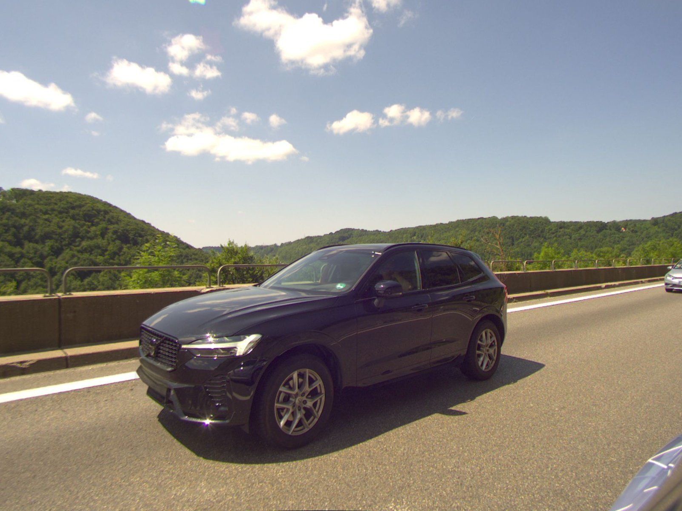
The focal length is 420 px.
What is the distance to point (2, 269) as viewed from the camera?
18.5 ft

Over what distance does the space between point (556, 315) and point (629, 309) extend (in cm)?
289

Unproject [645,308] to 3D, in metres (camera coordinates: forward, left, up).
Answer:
(12.18, -8.45, -1.42)

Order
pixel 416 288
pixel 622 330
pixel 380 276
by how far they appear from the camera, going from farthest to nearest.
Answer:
pixel 622 330 → pixel 416 288 → pixel 380 276

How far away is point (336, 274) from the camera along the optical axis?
18.3 feet

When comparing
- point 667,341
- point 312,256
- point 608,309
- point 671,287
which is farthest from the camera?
point 671,287

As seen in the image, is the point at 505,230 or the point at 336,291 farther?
the point at 505,230

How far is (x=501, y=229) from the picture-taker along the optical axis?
24547 millimetres

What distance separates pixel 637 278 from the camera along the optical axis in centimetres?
2252

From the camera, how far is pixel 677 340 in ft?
25.2

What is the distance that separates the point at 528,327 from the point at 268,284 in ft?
20.6

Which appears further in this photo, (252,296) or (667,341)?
(667,341)

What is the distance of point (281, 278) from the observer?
16.8 feet

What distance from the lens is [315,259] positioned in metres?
5.27

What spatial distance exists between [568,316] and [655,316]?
6.82 feet

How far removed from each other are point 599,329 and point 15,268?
10216 millimetres

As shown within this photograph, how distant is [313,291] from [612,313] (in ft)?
33.1

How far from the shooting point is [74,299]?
20.0 ft

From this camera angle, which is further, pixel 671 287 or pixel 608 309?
pixel 671 287

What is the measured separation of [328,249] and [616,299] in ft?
43.8

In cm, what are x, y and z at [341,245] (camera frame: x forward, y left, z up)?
(523, -1, 11)

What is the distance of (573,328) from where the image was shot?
8.75 m

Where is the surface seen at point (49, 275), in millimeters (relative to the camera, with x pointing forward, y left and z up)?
(5930, 4207, -280)
